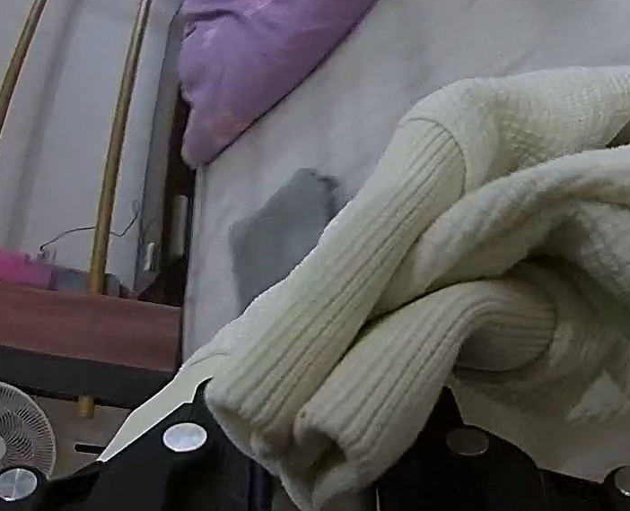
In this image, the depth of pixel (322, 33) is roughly 0.795m.
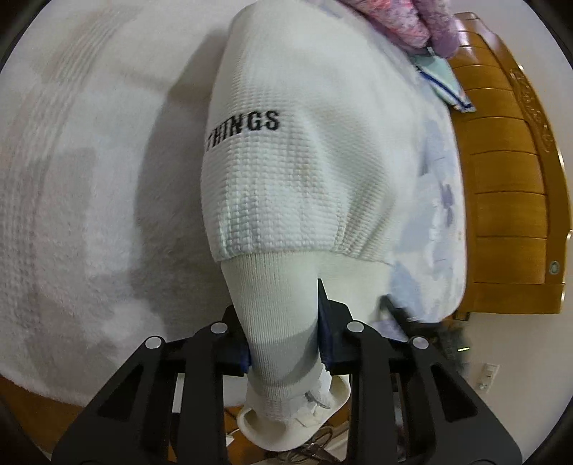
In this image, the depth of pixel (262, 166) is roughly 0.088m.
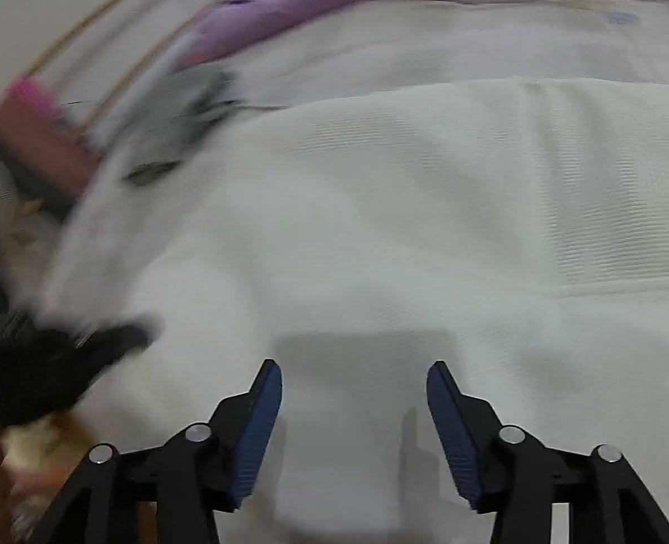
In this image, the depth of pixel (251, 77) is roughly 0.576m.
